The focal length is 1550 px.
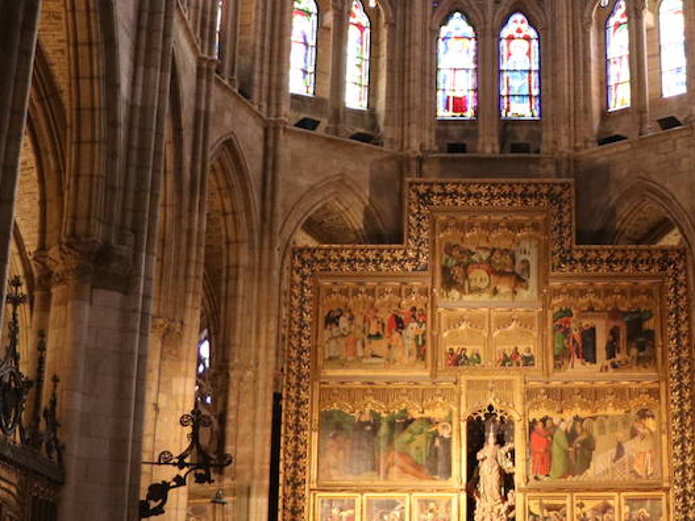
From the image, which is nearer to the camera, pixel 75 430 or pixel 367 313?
pixel 75 430

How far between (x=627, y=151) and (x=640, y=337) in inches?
161

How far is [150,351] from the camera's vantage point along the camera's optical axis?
25.6 metres

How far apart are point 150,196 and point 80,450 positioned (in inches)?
146

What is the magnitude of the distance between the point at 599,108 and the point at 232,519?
37.9ft

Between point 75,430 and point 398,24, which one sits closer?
point 75,430

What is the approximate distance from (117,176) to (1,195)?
634cm

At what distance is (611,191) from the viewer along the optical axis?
106 feet

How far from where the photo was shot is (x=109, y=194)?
21561mm

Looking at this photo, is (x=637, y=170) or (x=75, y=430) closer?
(x=75, y=430)

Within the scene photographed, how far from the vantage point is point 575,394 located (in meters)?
30.3

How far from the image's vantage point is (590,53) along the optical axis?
1320 inches

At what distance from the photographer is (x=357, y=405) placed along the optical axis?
30.7 meters

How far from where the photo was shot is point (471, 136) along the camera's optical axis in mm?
33499

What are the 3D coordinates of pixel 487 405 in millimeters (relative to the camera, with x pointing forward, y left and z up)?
(30443, -2740, -2834)

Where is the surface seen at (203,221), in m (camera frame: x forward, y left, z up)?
(27.61, 2.48, 0.69)

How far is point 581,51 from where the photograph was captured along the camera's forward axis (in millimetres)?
33419

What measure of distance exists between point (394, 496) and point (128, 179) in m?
10.6

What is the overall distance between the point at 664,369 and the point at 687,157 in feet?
14.2

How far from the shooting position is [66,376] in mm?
20738

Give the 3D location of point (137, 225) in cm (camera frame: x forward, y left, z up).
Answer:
(2198, 286, 50)
